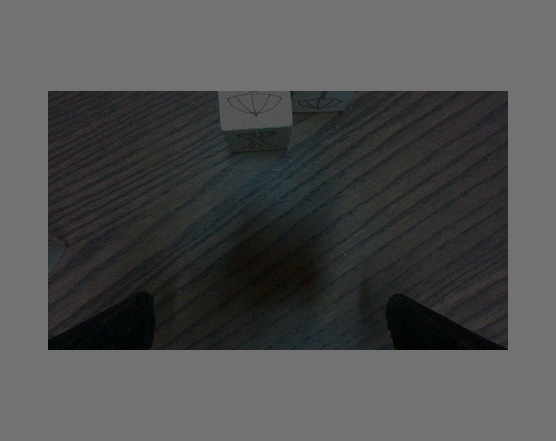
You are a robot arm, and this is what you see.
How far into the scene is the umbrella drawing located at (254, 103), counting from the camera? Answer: From the lens, the umbrella drawing located at (254, 103) is about 9.4 centimetres away.
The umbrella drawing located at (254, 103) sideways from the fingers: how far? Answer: Compared with the fingertips, the umbrella drawing located at (254, 103) sits off to the side by 0.9 centimetres left.
